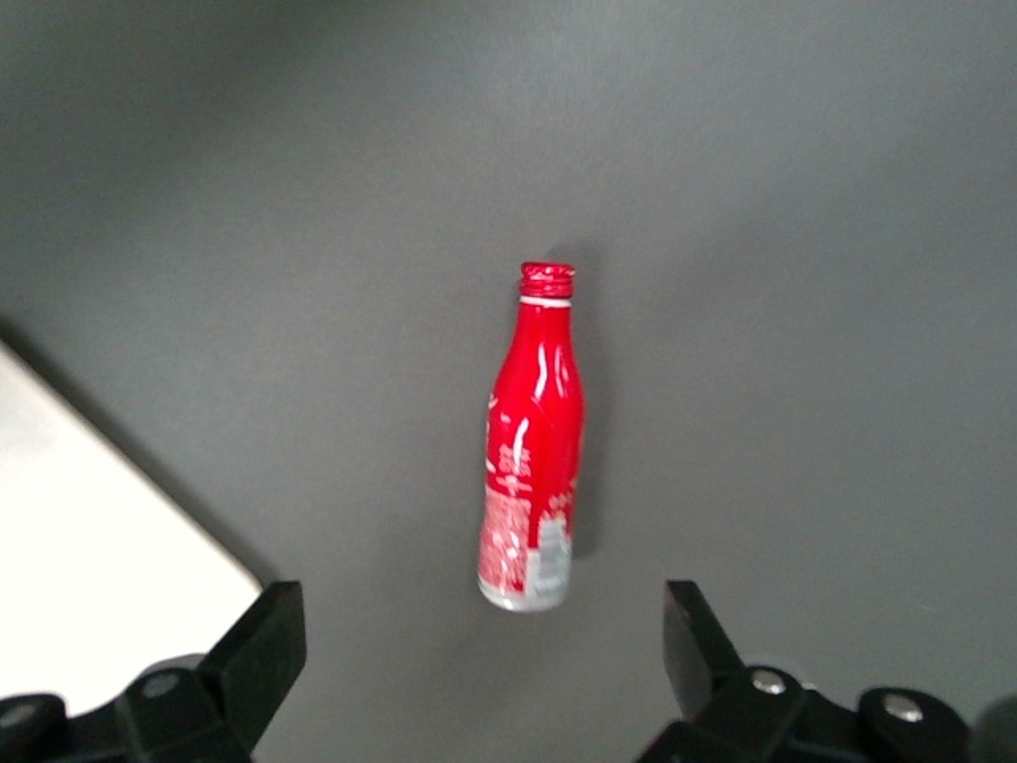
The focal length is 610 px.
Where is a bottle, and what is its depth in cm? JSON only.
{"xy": [534, 406], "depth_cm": 29.3}
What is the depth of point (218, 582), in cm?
36.4
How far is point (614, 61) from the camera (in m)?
0.309
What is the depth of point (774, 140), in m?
0.317
